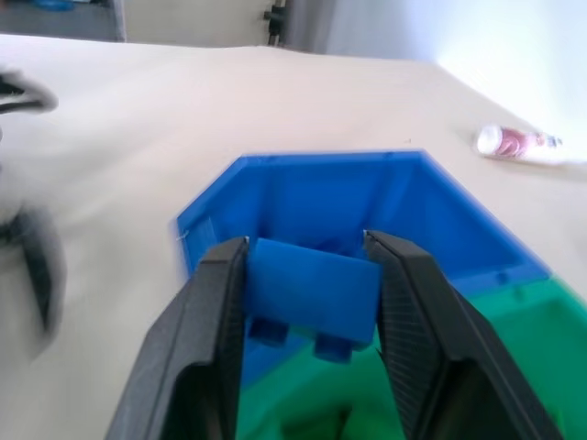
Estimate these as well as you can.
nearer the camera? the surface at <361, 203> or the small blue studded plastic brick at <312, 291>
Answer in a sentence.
Comparing the surface at <361, 203> with the small blue studded plastic brick at <312, 291>, the nearer to the camera is the small blue studded plastic brick at <312, 291>.
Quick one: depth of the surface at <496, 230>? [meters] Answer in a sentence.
The surface at <496, 230> has a depth from the camera of 0.215 metres.
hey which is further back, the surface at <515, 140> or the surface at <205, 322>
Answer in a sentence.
Of the surface at <515, 140> and the surface at <205, 322>, the one with the larger depth is the surface at <515, 140>.
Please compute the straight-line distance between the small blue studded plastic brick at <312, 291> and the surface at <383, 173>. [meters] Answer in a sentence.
The distance from the small blue studded plastic brick at <312, 291> to the surface at <383, 173> is 0.194 metres.
